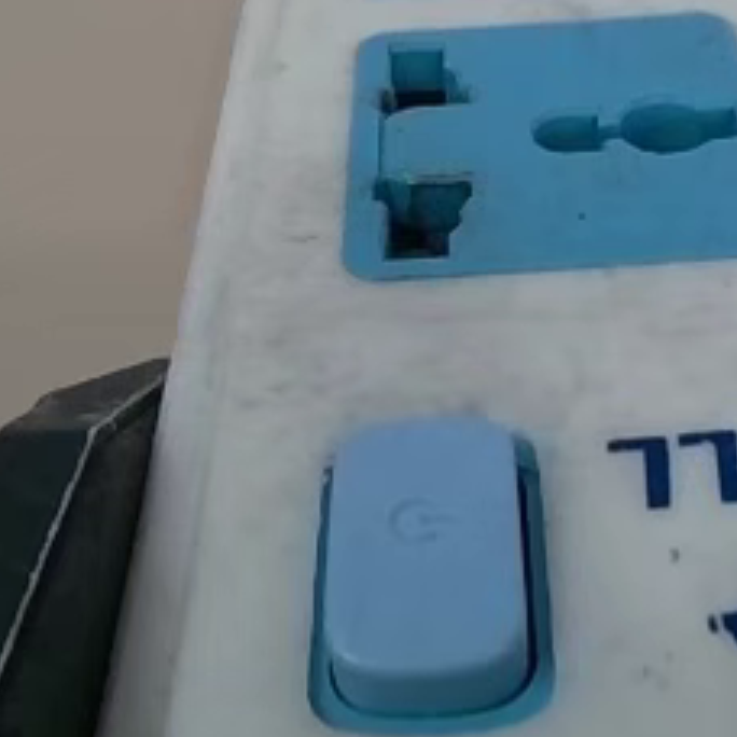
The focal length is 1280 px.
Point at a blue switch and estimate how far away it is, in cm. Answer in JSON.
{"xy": [428, 612], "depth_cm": 6.7}
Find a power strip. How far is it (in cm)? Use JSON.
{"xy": [622, 586], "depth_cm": 7.1}
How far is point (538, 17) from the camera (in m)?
0.114
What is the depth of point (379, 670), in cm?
6.5
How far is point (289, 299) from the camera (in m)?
0.088
